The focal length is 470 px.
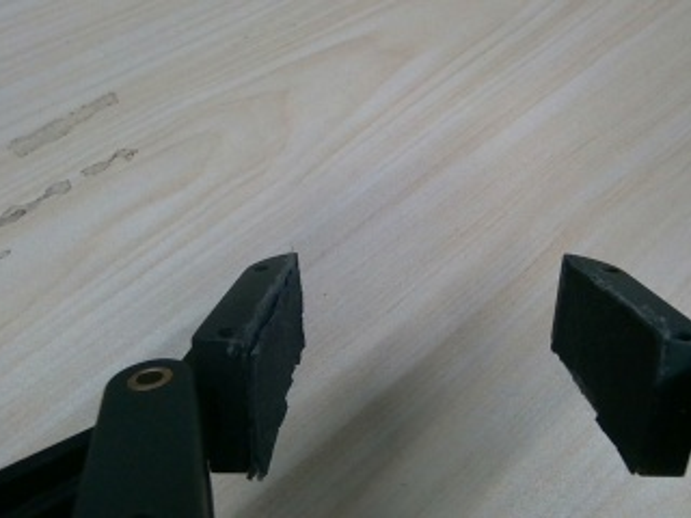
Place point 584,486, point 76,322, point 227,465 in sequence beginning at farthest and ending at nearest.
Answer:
point 76,322, point 584,486, point 227,465

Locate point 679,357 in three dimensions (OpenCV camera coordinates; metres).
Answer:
(0.051, 0.015, 0.066)

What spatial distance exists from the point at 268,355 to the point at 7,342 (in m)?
0.109

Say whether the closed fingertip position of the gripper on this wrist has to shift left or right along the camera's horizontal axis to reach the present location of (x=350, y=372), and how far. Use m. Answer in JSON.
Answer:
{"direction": "left", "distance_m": 0.018}

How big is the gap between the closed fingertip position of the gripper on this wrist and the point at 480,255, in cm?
5.0

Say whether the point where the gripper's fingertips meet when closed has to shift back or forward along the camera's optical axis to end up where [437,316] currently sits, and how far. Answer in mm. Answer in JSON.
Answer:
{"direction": "forward", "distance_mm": 34}

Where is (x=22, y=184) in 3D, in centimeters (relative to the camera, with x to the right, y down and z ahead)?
(-10.8, -2.5, 16.7)

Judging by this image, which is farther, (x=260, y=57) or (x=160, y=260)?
(x=260, y=57)

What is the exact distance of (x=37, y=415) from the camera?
0.137 meters

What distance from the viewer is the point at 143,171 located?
16.9cm

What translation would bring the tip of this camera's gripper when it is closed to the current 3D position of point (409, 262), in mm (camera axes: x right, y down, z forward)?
(1, -7, 42)

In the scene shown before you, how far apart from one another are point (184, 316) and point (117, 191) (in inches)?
2.06

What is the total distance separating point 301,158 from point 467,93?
72mm

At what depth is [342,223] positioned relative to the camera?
0.524ft

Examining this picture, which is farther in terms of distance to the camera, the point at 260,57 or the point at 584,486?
the point at 260,57

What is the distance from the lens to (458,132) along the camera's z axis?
17.5 cm

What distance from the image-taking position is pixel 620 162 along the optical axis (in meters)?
0.169

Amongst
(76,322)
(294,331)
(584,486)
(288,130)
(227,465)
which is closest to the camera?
(227,465)

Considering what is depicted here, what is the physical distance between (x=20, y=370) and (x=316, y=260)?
0.295 feet

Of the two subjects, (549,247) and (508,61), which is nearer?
(549,247)

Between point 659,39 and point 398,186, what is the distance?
0.470ft

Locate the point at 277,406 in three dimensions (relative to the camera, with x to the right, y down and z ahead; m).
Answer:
(-0.012, 0.026, 0.085)

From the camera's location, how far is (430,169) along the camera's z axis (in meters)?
0.168

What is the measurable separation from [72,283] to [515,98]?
0.170 meters

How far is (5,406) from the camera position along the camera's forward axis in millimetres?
138

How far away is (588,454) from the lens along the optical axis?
0.423 feet

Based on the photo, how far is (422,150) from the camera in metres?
0.172
